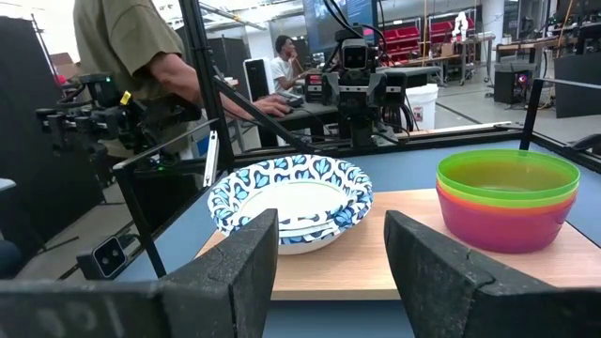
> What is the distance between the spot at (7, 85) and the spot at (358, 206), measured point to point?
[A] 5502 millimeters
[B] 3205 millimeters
B
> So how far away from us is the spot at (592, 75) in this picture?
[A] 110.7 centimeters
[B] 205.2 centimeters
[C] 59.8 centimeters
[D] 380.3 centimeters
D
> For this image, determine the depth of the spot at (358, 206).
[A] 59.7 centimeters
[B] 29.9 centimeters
B
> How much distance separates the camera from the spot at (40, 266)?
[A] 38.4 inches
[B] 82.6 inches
B
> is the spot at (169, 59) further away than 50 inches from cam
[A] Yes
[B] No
B
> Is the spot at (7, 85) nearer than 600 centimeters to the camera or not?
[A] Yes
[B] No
A
